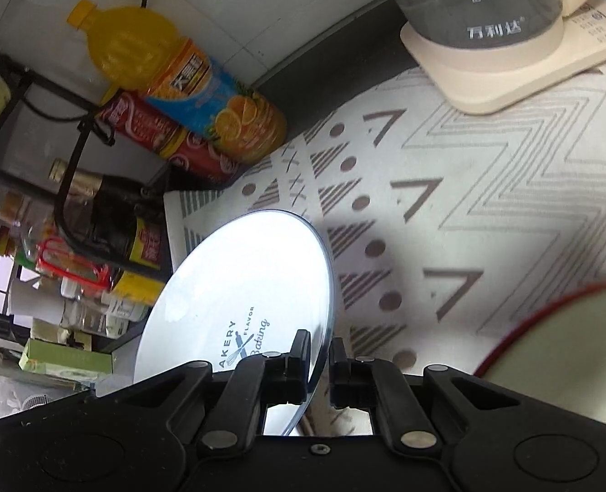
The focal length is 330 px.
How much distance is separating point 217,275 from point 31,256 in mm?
241

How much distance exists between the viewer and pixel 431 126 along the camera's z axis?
26.1 centimetres

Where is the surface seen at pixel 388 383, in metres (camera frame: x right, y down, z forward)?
(0.022, 0.035, 0.080)

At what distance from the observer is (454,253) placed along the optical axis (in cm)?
21.9

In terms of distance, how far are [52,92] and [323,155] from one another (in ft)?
1.130

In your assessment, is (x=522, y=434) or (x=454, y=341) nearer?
(x=522, y=434)

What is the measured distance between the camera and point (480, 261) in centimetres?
20.6

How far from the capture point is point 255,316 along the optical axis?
0.189 metres

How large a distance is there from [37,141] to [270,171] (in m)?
0.338

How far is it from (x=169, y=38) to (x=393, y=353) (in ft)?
1.081

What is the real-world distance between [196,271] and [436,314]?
0.539 feet

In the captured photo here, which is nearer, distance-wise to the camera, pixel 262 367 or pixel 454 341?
pixel 262 367

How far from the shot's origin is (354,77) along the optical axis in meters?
0.333

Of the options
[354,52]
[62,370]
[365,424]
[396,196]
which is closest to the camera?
[365,424]

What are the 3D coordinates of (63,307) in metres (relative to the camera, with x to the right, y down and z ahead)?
(-0.381, 0.092, 0.431)

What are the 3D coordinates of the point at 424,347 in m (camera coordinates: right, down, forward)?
(0.081, 0.068, 0.210)

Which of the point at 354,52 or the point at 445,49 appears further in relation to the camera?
the point at 354,52

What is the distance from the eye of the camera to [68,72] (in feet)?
0.960

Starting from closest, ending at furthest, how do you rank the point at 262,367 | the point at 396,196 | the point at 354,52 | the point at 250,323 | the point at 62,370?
the point at 262,367 → the point at 250,323 → the point at 396,196 → the point at 354,52 → the point at 62,370

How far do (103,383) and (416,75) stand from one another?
67.7 cm

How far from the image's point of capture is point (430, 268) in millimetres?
227

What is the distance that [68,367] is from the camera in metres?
0.432

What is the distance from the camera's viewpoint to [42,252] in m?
0.275
